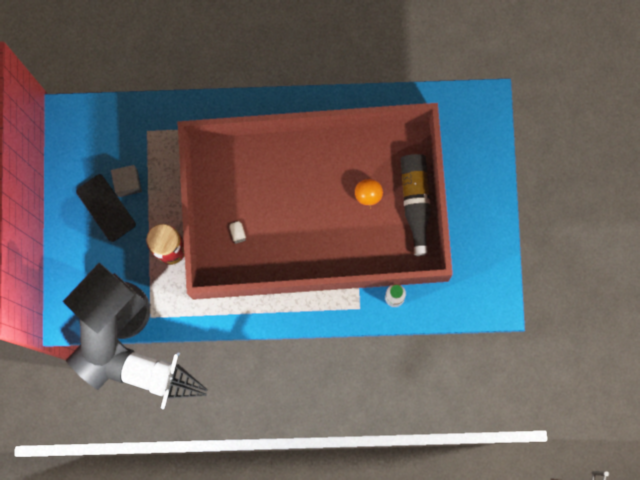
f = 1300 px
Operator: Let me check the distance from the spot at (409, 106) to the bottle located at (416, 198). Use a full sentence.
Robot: distance from the spot at (409, 106) to the bottle located at (416, 198) is roughly 0.21 meters
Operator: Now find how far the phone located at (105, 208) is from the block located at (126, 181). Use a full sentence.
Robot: The distance from the block located at (126, 181) to the phone located at (105, 208) is 0.09 meters.
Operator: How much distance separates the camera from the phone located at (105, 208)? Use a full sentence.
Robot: By my estimate, the phone located at (105, 208) is 3.07 meters from the camera.
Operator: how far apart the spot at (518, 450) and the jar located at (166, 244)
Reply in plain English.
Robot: Straight-line distance, the spot at (518, 450) to the jar located at (166, 244): 1.46 meters.
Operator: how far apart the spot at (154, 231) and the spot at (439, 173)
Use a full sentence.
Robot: The 3D distance between the spot at (154, 231) and the spot at (439, 173) comes to 0.66 meters.
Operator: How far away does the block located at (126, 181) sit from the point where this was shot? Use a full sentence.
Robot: The distance between the lens and the block located at (126, 181) is 3.03 meters.
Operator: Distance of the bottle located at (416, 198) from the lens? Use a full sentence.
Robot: The z-distance from the camera to the bottle located at (416, 198) is 3.00 meters.
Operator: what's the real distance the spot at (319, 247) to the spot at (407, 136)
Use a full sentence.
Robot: The distance from the spot at (319, 247) to the spot at (407, 136) is 0.34 meters.
